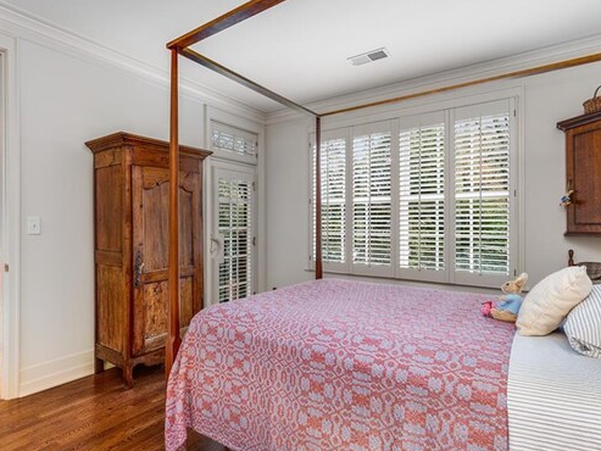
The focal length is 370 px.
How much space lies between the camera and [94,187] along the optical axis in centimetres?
293

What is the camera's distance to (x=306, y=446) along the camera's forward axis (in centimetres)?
141

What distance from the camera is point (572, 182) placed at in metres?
2.85

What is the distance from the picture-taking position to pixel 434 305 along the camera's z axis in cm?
208

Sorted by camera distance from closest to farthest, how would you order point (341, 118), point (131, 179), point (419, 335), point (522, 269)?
point (419, 335) → point (131, 179) → point (522, 269) → point (341, 118)

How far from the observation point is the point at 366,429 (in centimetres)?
130

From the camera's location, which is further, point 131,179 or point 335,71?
point 335,71

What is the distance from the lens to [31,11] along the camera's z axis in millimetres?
2360

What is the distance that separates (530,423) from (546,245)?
8.08ft

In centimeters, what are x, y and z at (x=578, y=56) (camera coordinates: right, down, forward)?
(216, -132, 301)

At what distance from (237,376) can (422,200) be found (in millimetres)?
2570

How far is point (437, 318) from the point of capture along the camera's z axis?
1.78 metres

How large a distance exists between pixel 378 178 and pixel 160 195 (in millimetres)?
2136

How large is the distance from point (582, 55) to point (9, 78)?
4253 millimetres

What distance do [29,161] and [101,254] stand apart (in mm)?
847

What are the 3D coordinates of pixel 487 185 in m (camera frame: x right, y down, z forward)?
(1.59, -0.34, 3.28)

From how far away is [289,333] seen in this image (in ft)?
5.12

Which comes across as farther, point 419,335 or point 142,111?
point 142,111

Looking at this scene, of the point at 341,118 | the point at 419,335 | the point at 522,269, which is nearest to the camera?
the point at 419,335

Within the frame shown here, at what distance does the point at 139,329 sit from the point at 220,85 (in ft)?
8.23

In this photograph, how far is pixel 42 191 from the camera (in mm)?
2596

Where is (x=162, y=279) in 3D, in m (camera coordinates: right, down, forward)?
(-1.12, 0.44, 2.92)

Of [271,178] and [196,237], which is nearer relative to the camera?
[196,237]
